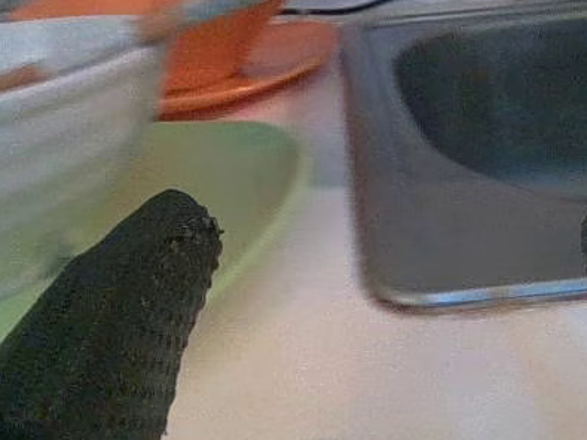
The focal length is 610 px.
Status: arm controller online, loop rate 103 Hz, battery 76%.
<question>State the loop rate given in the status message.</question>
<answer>103 Hz</answer>
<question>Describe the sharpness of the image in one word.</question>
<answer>Blurry</answer>
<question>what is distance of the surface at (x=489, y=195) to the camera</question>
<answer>21.7 cm</answer>
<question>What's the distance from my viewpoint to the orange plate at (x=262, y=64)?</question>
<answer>41.2 cm</answer>
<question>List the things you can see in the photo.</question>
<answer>A metal sink, some orange, green and white dishes, and a dark textured gripper finger are on or around a pale countertop.</answer>
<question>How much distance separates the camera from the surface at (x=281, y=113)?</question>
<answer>33.1 cm</answer>
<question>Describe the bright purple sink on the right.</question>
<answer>The sink on the right is not purple; it is grey metal.</answer>
